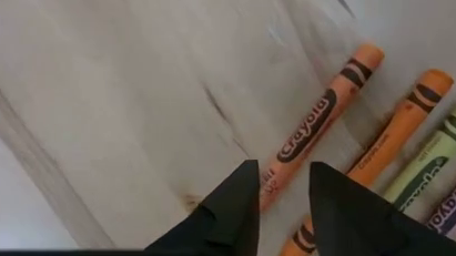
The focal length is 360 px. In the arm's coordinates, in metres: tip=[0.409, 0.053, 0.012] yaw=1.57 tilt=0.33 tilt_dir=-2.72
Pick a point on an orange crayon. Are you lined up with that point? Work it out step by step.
Orange crayon: at (350, 81)
Spot straight below the gripper: (288, 169)
Offset right in the picture: about 0.020 m
Offset up in the picture: about 0.029 m
Picture right, in the arm's axes = (cos(yaw), sin(yaw)) = (cos(1.57), sin(1.57)) = (0.001, 1.000)
Picture up, in the arm's axes = (-sin(yaw), cos(yaw)) = (-1.000, 0.001)
Move = offset right * picture right + offset up * picture up = 0.020 * (0.001, 1.000) + 0.029 * (-1.000, 0.001) = (-0.029, 0.020) m
New position = tip + move = (0.409, 0.053) + (-0.029, 0.020) = (0.380, 0.073) m
Length of the move = sqrt((-0.029)^2 + 0.020^2) = 0.035 m
Lined up (within 0.02 m)? 0.035 >= 0.02, so no
